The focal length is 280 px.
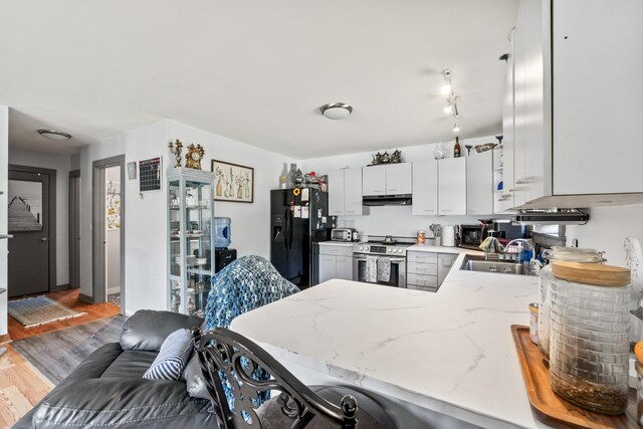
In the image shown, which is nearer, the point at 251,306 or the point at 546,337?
the point at 546,337

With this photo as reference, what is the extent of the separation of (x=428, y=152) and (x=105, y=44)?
3.83m

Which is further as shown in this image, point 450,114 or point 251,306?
point 450,114

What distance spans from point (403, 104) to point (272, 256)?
293 centimetres

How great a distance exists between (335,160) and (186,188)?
2.64 metres

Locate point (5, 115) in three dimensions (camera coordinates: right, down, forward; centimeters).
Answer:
(-307, -97, 271)

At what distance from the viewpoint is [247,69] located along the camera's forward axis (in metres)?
2.10

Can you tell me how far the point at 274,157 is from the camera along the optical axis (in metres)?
4.73

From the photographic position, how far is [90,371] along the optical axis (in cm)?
159

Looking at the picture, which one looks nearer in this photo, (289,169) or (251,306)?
(251,306)

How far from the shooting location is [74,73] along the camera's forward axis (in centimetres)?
213

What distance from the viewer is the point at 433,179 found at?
3852mm

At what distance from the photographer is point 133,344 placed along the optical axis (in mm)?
1896

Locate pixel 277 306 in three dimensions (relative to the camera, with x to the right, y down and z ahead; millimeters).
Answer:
(-193, 408, 1233)

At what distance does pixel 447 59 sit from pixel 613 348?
1.98 meters

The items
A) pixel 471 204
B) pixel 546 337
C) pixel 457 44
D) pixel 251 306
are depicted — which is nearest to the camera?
pixel 546 337

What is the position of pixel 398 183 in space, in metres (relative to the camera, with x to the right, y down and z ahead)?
(1.13, -0.46, 4.11)

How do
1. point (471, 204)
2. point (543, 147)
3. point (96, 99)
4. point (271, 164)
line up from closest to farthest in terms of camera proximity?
point (543, 147) < point (96, 99) < point (471, 204) < point (271, 164)

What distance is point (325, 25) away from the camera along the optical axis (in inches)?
63.9

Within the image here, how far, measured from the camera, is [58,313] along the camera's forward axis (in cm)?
363

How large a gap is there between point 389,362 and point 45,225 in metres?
6.08

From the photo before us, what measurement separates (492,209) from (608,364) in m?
3.27

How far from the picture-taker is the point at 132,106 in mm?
2766
